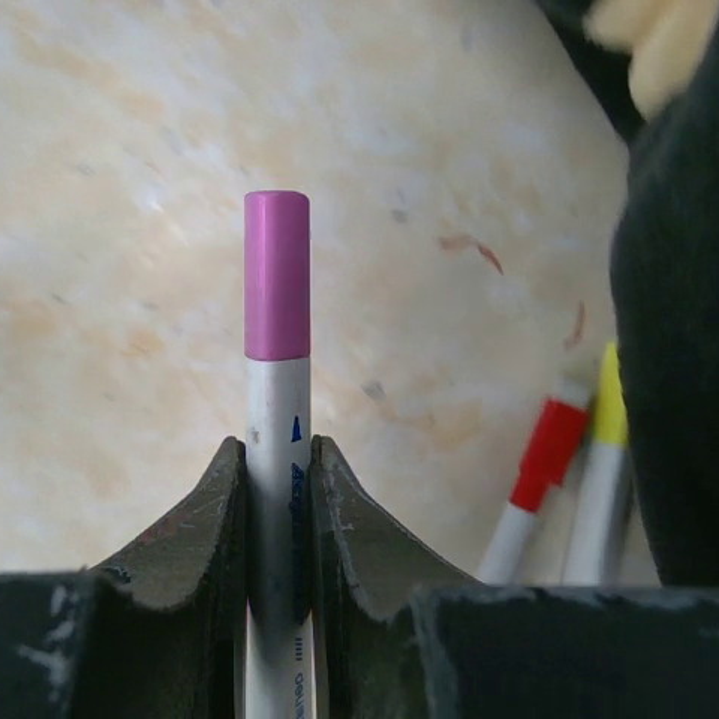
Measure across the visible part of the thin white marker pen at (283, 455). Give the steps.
True size ≈ 1.2 cm
Edges: (246, 455), (309, 455)
Size in pixels = 309 − 246 = 63 px
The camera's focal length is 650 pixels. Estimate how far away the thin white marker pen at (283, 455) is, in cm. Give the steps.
Distance from the camera = focal length × true size / size in pixels = 650 × 1.2 / 63 = 12.4 cm
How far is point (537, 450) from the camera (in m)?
0.188
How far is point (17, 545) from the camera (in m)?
0.242
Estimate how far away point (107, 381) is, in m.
0.236
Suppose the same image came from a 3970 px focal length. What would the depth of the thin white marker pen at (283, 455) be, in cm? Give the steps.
Distance from the camera = focal length × true size / size in pixels = 3970 × 1.2 / 63 = 75.6 cm
